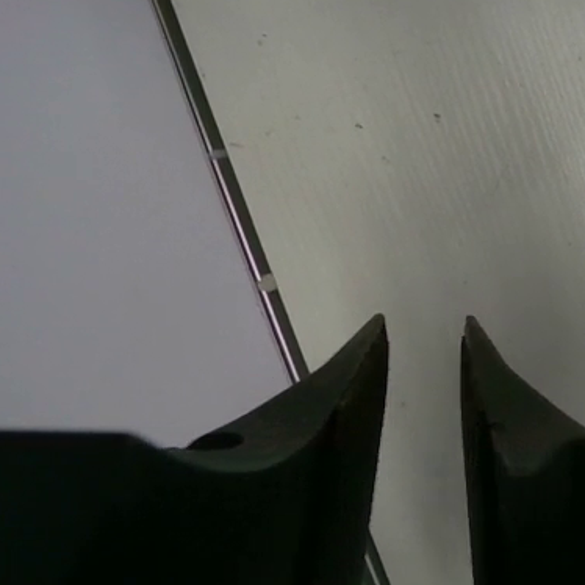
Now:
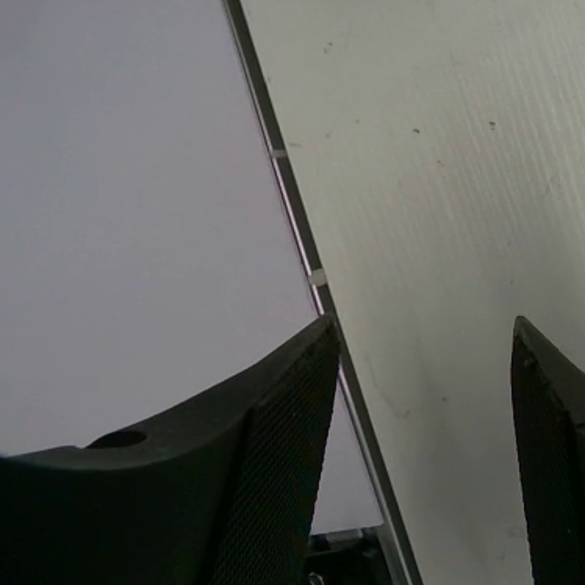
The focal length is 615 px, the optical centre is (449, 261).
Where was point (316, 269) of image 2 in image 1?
[265, 275]
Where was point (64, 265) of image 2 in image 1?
[8, 277]
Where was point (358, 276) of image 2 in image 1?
[308, 280]
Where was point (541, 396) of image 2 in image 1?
on the gripper
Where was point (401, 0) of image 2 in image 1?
out of view
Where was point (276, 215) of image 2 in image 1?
[219, 219]
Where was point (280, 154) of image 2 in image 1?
[220, 154]
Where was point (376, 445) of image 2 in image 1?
hidden
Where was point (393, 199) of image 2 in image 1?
[339, 199]
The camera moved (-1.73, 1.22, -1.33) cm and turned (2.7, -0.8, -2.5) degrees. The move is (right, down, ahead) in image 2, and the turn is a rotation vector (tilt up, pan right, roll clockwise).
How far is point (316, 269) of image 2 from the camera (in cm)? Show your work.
In image 1: (265, 275)
Lens distortion: small
With the camera's turn undone = (265, 275) rotated by (-2.7, 0.8, 2.5) degrees = (273, 296)
Shift in x = 273 - 316 = -43 px
Pixels from centre = 273 - 449 = -176 px
Depth = (focal length * move right - pixels from centre * move ahead) / shift = (615 * (-1.73) - (-176) * (-1.33)) / (-43) = (-1063.95 - 234.08) / (-43) = -1298.03 / (-43) = 30.2 cm
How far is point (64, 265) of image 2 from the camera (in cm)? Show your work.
In image 1: (8, 277)
Lens distortion: too large to triangulate
Depth: about 35.7 cm
